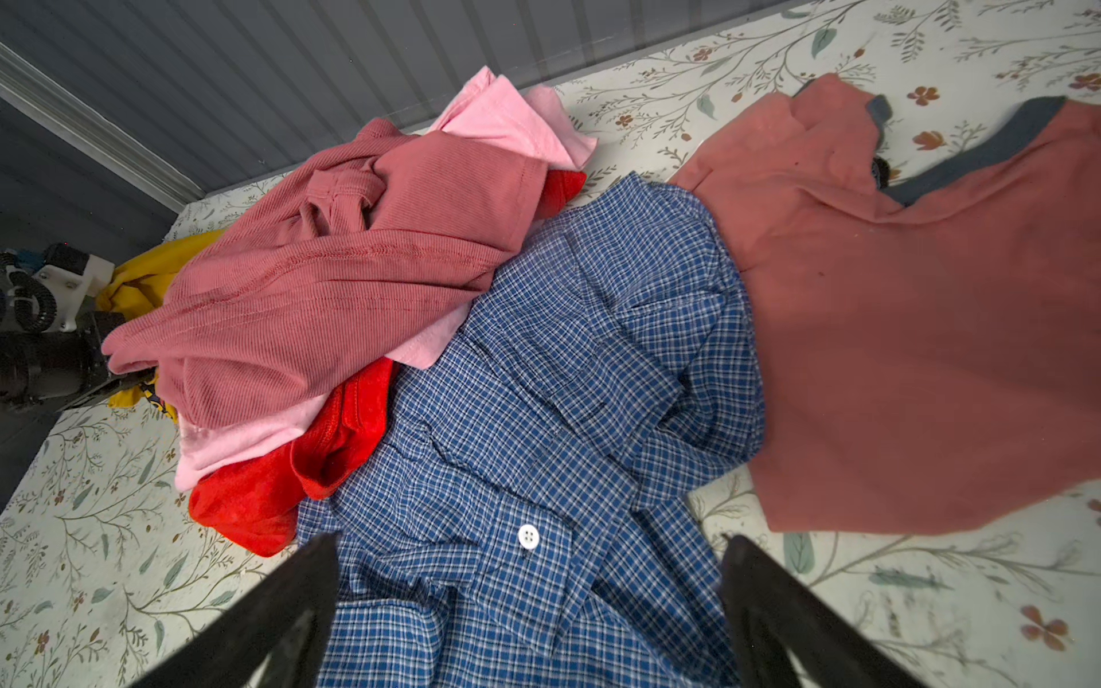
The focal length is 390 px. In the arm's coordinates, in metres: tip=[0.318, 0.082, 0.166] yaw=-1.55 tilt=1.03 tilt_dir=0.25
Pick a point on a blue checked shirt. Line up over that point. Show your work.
Blue checked shirt: at (566, 368)
Spot straight below the gripper: (621, 564)
Gap right in the image ≈ -0.021 m
Gap up in the image ≈ 0.107 m
Image right, in the arm's axes = (cos(yaw), sin(yaw)) = (cos(-1.55), sin(-1.55)) = (0.021, -1.000)
Image up, in the arm's axes = (-sin(yaw), cos(yaw)) = (1.000, 0.021)
Move = gap right × image right + gap up × image up = -0.021 × (0.021, -1.000) + 0.107 × (1.000, 0.021) = (0.107, 0.023) m
Target = tip + move = (0.318, 0.082) + (0.107, 0.023) = (0.425, 0.105) m
Length of the move = √(0.107² + 0.023²) = 0.109 m
Already lined up (within 0.02 m)? 0.109 ≥ 0.02, so no
